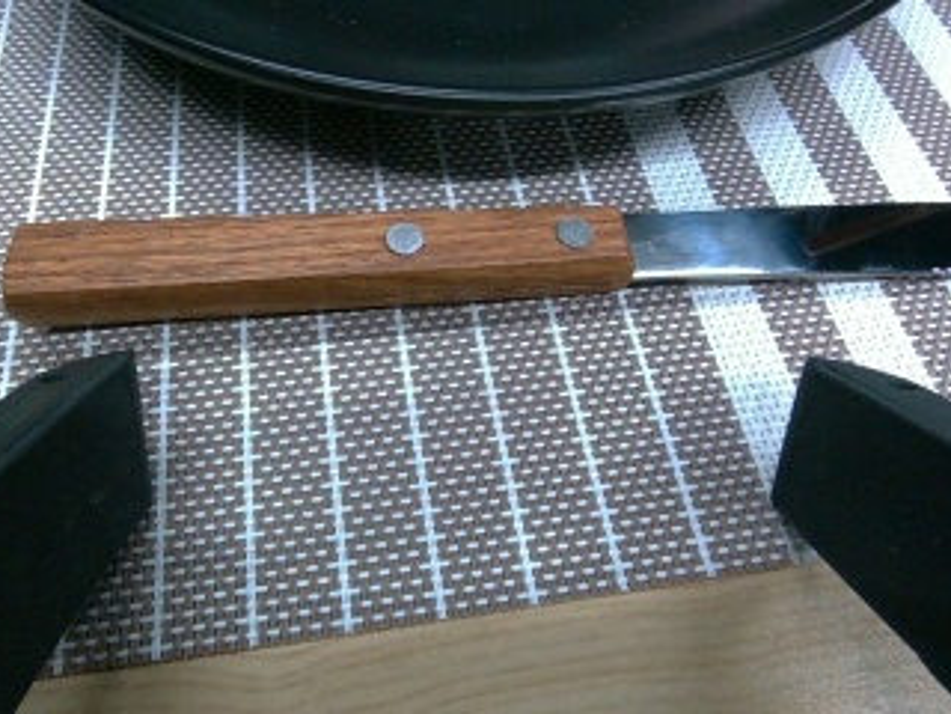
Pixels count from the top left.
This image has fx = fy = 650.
- Versus the reddish-brown handle at pixel (188, 269), is the black plate at pixel (459, 55) further right or further left in the image?
A. left B. right
- B
- Is the reddish-brown handle at pixel (188, 269) over 1 inch wide?
A. Yes B. No
- B
- In the frame, which way do you look from the reddish-brown handle at pixel (188, 269) to find the black plate at pixel (459, 55): down or up?
A. up B. down
- A
